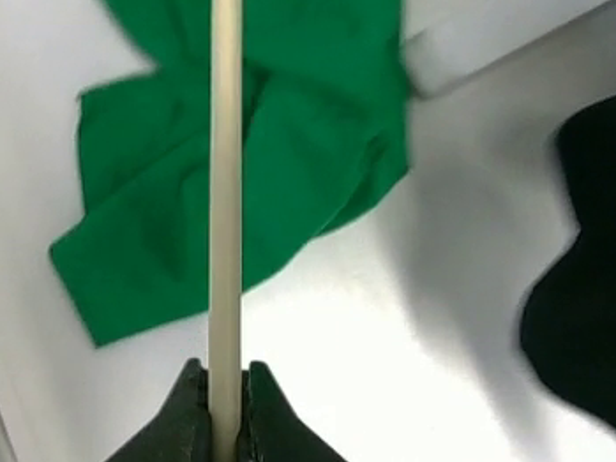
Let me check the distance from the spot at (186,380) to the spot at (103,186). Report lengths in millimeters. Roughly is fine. 228 mm
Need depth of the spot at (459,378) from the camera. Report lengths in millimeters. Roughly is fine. 347 mm
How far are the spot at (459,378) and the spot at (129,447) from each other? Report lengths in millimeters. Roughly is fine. 277 mm
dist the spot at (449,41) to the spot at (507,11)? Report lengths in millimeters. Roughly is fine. 32 mm
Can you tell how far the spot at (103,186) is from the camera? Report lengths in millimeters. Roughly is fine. 335 mm
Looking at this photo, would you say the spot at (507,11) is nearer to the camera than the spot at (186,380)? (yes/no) No
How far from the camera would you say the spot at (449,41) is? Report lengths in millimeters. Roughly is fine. 350 mm
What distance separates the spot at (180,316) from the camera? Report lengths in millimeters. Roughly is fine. 326 mm
